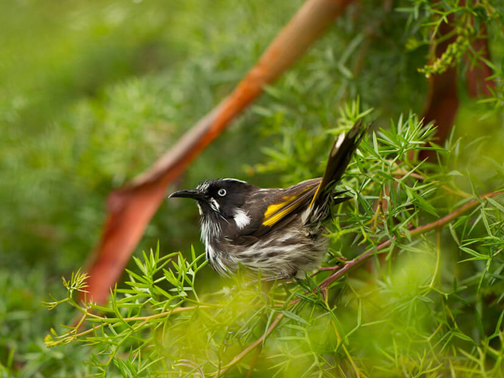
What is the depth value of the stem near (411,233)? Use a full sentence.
The picture puts the stem near (411,233) at a depth of 0.429 meters.

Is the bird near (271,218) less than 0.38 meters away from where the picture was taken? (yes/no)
No

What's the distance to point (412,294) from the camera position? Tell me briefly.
Point (412,294) appears at a camera distance of 0.425 meters.

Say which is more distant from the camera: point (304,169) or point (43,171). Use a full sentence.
Out of point (304,169) and point (43,171), the one further from the camera is point (43,171).

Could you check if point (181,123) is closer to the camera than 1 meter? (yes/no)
Yes

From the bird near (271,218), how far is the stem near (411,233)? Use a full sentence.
From the bird near (271,218) to the stem near (411,233) it is 0.113 meters.

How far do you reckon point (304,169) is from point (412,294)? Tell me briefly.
Between point (304,169) and point (412,294), the distance is 0.144 meters.

